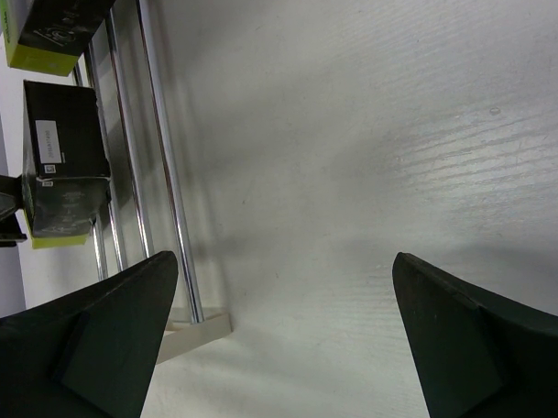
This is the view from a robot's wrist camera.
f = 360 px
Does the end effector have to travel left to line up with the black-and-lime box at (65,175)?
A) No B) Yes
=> B
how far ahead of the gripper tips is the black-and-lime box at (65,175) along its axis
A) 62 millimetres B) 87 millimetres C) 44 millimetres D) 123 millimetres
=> D
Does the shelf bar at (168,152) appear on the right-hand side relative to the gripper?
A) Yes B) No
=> B
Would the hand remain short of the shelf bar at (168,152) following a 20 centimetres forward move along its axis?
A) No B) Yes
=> A
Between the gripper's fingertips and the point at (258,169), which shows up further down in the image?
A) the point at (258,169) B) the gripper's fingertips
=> B
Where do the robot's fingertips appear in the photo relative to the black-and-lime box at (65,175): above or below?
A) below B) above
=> A
